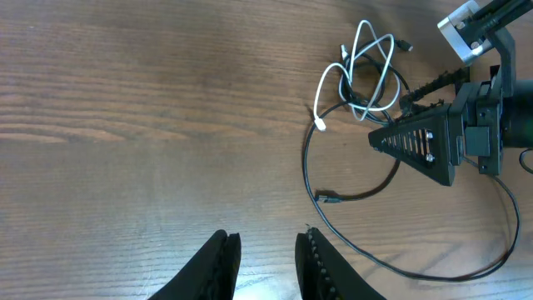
Operator: Please report the left/right offset of the white plug at (319, 122) from the gripper. Report lengths in cm. A rough figure will do.
Robot: 7 cm to the right
Operator: Robot, how far forward along the approach axis is the white plug at (319, 122) from your fingertips? Report lengths in cm. A rough figure will do.
Robot: approx. 29 cm
